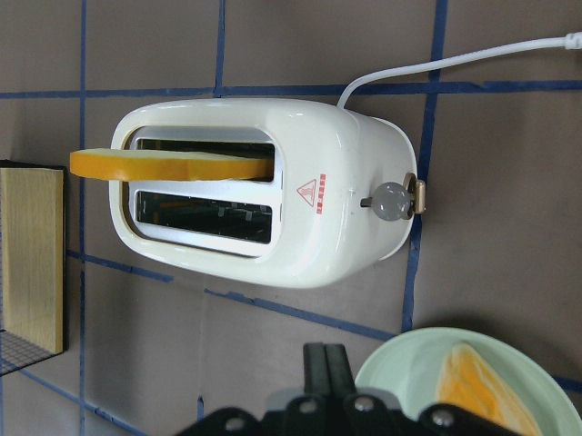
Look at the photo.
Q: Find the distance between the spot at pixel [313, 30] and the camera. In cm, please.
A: 43 centimetres
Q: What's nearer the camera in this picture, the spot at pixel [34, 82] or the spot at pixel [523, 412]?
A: the spot at pixel [523, 412]
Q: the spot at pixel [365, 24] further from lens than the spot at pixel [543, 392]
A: yes
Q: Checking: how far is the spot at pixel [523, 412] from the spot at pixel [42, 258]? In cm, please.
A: 66 centimetres
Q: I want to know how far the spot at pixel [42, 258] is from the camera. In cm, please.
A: 65 centimetres
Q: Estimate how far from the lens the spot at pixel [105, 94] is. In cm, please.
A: 58 centimetres
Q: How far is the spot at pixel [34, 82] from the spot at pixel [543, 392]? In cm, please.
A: 77 centimetres
